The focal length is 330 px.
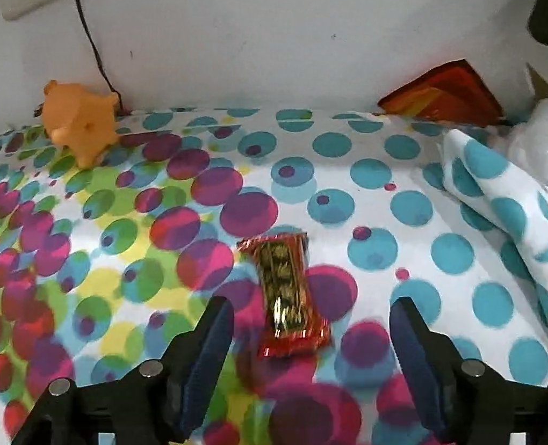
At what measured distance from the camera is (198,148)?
0.209m

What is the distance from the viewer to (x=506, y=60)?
0.169 meters

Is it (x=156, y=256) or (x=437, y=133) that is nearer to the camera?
(x=156, y=256)

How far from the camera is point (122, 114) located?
0.246 m

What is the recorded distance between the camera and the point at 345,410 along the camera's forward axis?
0.109 meters

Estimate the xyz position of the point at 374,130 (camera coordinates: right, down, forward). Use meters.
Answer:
(0.066, -0.062, 0.208)

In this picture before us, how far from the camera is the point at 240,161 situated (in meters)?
0.198

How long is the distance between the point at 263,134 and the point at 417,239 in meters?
0.118

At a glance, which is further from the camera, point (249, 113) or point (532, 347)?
point (249, 113)

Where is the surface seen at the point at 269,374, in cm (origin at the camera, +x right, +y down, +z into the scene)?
(-0.3, 6.0, 12.1)

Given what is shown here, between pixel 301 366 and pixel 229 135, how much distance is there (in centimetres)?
15.3

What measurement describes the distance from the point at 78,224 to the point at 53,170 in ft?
0.247

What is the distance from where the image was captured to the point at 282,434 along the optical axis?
0.347 ft

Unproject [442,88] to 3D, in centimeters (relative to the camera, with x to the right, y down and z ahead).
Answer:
(10.8, -8.9, 18.3)

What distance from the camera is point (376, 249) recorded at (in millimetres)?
152

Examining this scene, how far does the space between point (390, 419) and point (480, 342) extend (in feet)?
0.172

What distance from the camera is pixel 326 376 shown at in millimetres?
119

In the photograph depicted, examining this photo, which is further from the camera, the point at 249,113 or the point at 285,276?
the point at 249,113

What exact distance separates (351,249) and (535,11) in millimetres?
181

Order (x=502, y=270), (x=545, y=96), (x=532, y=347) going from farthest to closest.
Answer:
1. (x=545, y=96)
2. (x=502, y=270)
3. (x=532, y=347)

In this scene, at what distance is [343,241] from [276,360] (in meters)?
0.065

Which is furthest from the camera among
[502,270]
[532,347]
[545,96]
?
[545,96]

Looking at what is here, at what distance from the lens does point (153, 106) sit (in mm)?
244
